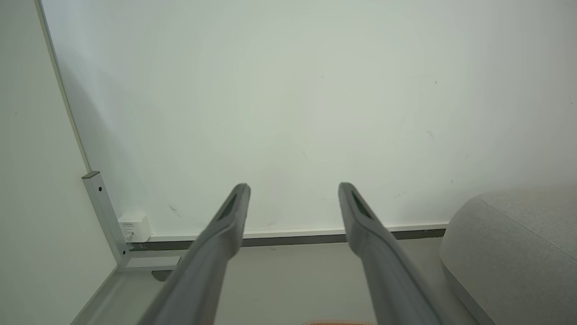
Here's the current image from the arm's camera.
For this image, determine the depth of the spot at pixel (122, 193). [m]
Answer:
The camera is 0.744 m from the spot at pixel (122, 193).
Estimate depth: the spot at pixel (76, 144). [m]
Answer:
0.539 m.
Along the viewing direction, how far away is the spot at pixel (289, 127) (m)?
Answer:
Maybe 0.692 m.
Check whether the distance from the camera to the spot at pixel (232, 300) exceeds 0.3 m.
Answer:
yes
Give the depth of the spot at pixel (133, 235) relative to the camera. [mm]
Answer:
754 mm or so.
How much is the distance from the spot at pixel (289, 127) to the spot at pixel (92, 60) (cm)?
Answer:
That's roughly 59.3 cm.
